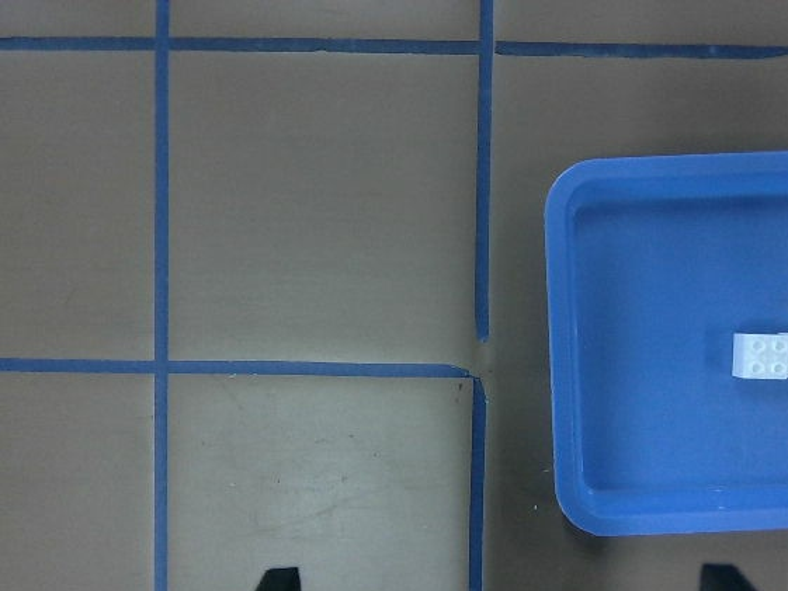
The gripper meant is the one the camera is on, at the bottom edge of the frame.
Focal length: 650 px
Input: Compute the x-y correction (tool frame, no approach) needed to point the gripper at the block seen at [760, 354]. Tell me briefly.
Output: 20.6 cm to the right and 1.2 cm up.
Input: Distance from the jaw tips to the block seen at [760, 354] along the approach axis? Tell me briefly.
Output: It's 31.2 cm.
